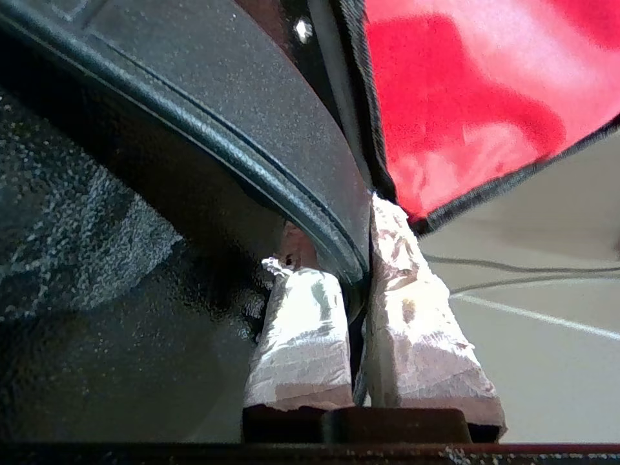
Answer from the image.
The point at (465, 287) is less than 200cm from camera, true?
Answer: yes
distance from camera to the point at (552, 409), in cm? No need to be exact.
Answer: 57cm
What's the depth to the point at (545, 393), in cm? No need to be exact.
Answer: 58cm
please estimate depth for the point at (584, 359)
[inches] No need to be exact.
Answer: 23in
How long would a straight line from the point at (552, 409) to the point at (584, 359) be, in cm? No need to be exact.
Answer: 9cm
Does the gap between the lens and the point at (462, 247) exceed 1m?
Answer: no
